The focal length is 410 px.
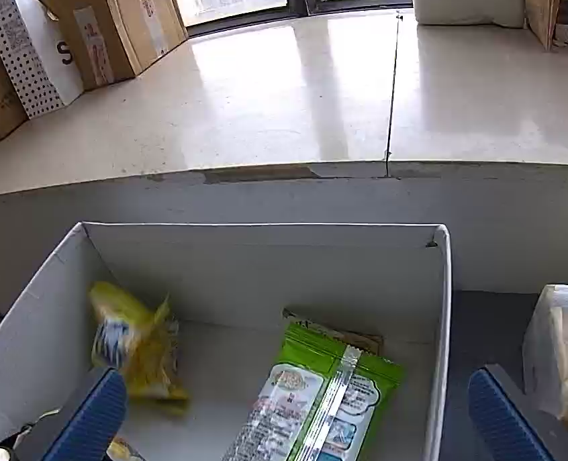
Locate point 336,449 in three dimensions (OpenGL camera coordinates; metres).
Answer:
(0.029, -0.122, -0.205)

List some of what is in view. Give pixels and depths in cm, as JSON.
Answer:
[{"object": "yellow bag", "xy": [140, 341], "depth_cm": 29.0}, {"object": "green snack pack", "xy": [301, 452], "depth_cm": 20.3}]

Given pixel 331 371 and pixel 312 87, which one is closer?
pixel 331 371

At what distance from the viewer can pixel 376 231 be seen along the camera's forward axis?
0.237 meters

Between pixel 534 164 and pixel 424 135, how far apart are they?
0.275ft

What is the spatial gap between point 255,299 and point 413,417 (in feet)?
0.474

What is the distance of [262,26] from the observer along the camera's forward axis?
27.49 inches

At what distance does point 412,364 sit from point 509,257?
0.369 feet

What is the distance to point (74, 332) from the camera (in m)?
0.310

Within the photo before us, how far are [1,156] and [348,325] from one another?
59.3 cm

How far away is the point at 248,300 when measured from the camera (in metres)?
0.310

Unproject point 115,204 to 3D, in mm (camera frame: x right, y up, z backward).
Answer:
(-158, 26, -363)

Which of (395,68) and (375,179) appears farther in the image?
(395,68)

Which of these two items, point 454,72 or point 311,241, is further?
point 454,72

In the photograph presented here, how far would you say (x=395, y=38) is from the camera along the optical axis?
0.488m

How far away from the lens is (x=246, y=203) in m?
0.322

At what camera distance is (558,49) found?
15.28 inches

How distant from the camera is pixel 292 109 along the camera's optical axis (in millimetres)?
366
